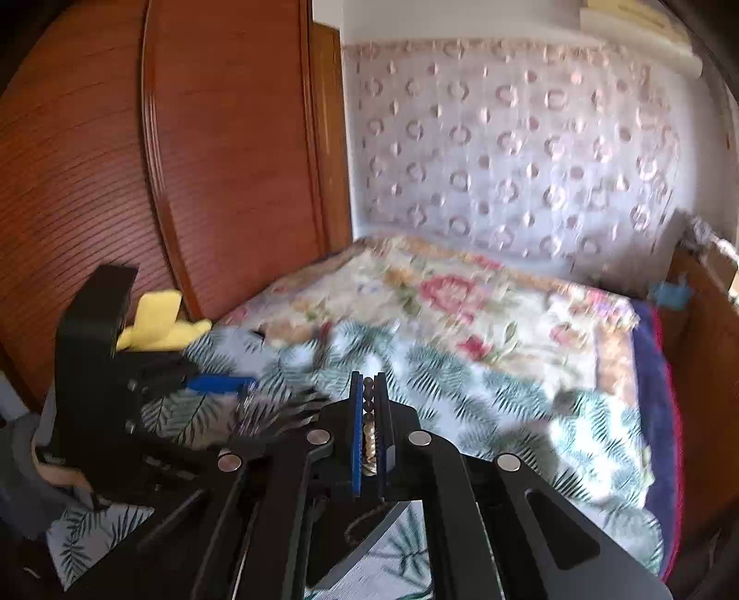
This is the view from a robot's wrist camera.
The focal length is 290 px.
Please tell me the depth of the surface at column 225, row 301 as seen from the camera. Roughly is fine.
97 cm
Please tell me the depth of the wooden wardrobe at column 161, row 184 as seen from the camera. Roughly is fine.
63 cm
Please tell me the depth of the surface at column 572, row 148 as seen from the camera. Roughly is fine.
115 cm
